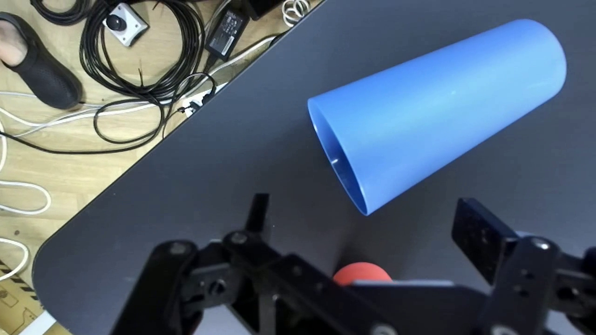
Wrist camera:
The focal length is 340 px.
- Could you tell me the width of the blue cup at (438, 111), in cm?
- ~7.0 centimetres
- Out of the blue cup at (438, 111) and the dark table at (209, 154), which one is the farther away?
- the dark table
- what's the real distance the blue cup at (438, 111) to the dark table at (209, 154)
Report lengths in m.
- ~0.175 metres
